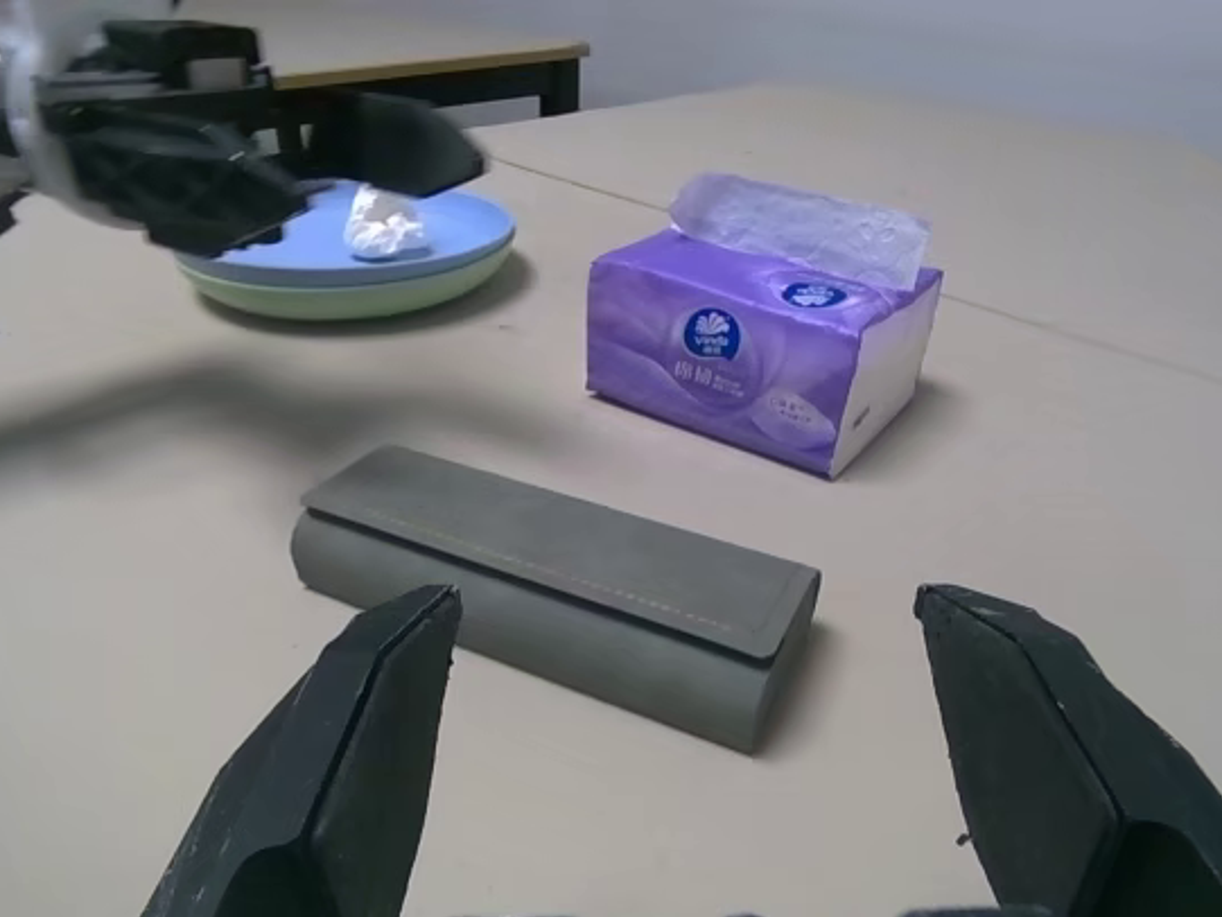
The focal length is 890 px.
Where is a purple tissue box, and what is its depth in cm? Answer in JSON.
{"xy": [766, 355], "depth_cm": 33.4}
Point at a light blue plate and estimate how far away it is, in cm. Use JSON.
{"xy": [468, 226], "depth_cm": 54.5}
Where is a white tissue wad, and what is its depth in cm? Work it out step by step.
Position in the image: (861, 242)
Edges: (679, 196), (922, 257)
Apparent span = sqrt((922 - 679)**2 + (257 - 196)**2) = 251 px
Real span ~ 10.6 cm
Depth = focal length * real span / apparent span = 890 * 10.6 / 251 = 37.6 cm
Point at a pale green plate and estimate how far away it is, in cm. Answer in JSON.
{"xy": [333, 303], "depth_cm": 44.1}
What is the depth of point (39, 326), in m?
0.45
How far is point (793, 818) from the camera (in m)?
0.22
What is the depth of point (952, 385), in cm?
42.3
